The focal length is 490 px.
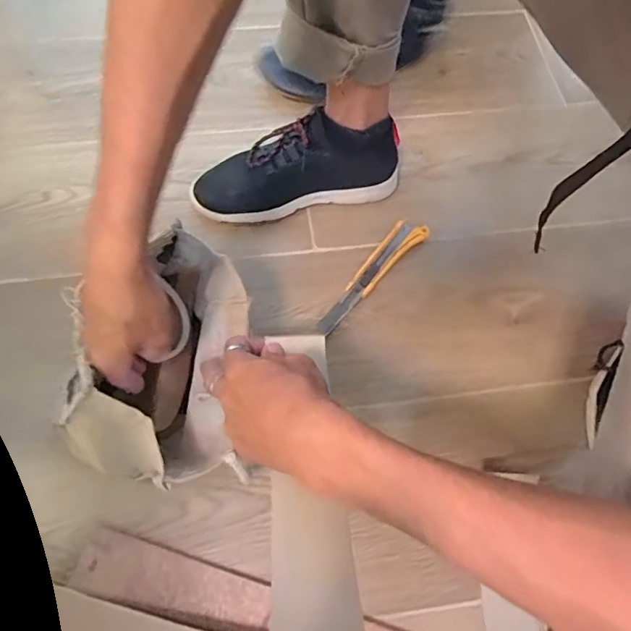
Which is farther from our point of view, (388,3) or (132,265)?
(388,3)

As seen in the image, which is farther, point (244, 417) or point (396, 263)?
point (396, 263)

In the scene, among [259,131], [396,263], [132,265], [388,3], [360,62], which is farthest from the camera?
[259,131]

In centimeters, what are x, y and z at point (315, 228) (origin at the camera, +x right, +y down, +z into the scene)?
(0.0, -11.4, 64.1)

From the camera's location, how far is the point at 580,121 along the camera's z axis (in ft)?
2.329

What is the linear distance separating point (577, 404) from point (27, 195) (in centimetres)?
73.0

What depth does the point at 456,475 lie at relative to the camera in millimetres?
240

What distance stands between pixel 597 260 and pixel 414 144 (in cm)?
28.8

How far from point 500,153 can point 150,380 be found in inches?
22.01

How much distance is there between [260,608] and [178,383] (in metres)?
0.226

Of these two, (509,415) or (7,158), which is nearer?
(509,415)

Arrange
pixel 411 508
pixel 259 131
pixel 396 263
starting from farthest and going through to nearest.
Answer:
pixel 259 131, pixel 396 263, pixel 411 508

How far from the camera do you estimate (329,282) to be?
61.1cm

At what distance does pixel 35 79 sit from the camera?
28.32 inches

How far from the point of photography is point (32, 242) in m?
0.613

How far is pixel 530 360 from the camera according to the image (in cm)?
58.2

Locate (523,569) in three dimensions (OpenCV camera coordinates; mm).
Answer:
(89, 109, 210)

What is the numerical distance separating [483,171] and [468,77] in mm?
191

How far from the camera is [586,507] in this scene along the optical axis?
0.220 meters

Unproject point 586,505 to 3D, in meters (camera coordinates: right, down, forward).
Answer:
(0.122, 0.086, 0.222)

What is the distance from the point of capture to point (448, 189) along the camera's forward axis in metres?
0.668

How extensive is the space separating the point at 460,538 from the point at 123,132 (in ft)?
0.907

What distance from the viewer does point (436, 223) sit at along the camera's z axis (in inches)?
25.23
